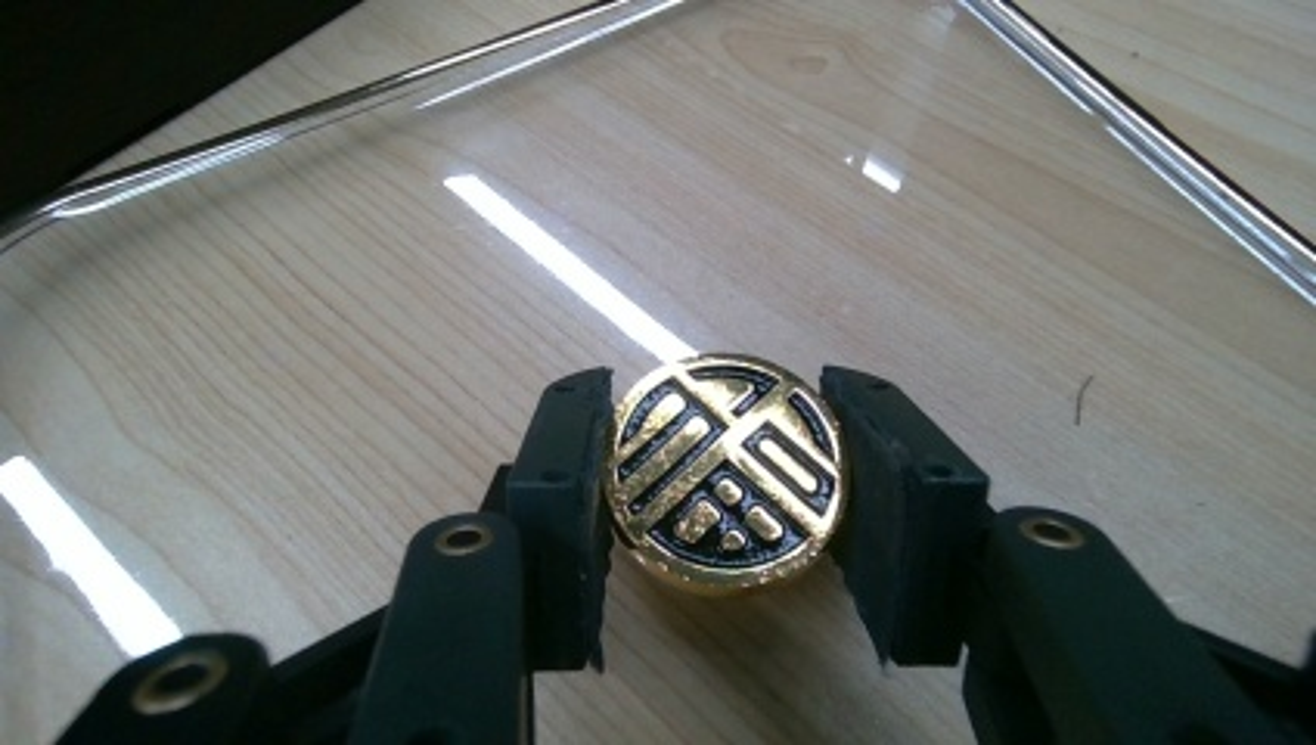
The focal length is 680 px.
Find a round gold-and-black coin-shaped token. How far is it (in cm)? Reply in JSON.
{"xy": [724, 488], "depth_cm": 7.5}
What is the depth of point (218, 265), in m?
0.148
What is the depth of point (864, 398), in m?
0.083
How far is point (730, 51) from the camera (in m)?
0.168
